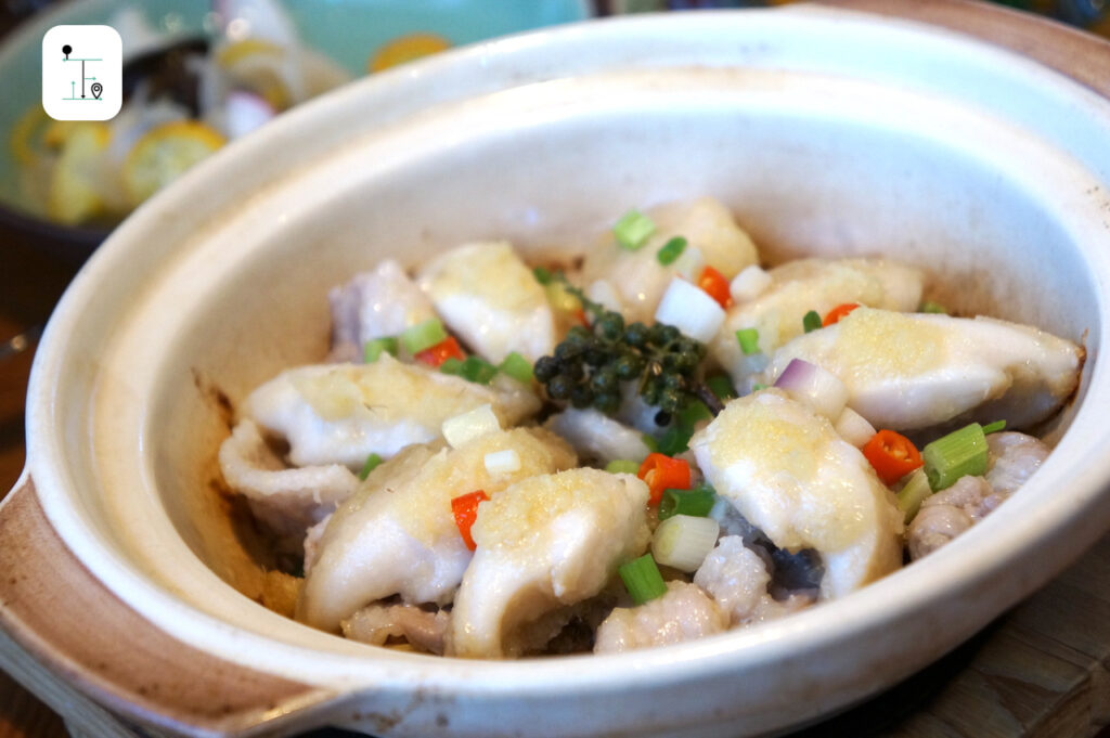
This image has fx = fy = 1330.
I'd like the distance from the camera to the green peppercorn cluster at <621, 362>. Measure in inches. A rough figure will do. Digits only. 11
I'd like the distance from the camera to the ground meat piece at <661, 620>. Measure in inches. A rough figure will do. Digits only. 10
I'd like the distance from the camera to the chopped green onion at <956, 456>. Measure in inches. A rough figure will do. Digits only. 10
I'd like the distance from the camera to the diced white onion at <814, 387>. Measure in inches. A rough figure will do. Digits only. 10
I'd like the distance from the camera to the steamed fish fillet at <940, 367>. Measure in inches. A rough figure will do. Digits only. 10
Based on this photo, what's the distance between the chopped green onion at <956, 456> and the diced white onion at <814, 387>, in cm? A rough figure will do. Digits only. 3
